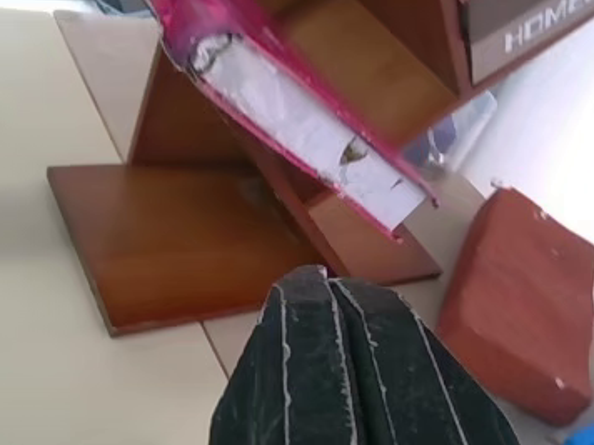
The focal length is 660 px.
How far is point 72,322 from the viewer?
1.309ft

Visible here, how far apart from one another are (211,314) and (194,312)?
1.2cm

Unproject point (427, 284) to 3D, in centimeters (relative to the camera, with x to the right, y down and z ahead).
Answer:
(11.2, 5.3, 56.8)

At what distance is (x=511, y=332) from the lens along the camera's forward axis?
0.492m

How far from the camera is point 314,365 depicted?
6.8 centimetres

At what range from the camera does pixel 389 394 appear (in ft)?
0.215

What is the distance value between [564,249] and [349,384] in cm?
61.1

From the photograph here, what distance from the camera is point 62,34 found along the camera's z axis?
25.50 inches

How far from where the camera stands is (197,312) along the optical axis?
43.6 cm

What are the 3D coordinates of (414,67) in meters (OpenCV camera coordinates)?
(0.075, -0.100, 0.425)

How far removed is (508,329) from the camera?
0.493 metres

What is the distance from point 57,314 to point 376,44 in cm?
27.2

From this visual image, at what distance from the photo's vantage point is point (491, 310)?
0.502 meters

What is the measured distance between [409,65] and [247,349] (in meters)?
0.379

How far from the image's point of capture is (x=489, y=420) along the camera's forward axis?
6.5 centimetres

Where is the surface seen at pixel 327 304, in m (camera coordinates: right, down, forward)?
(0.004, 0.010, 0.078)

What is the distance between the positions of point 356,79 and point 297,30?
0.231 ft
